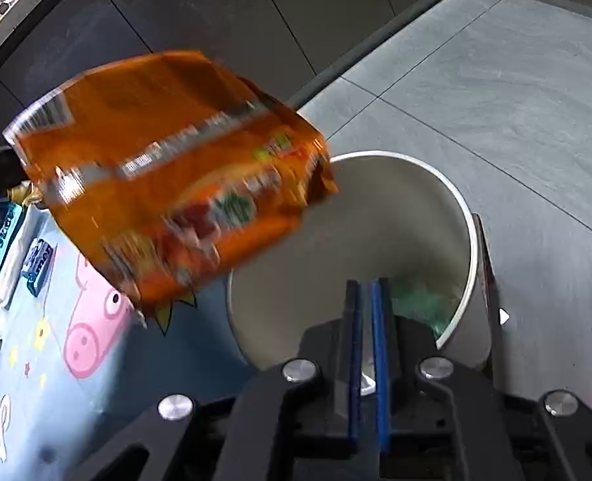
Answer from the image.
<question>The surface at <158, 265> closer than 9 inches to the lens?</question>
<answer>yes</answer>
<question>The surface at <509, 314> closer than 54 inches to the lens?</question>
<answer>yes</answer>
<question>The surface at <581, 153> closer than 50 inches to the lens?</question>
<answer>yes</answer>
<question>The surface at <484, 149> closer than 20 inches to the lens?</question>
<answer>no</answer>
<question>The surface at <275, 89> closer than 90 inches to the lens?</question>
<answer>yes</answer>
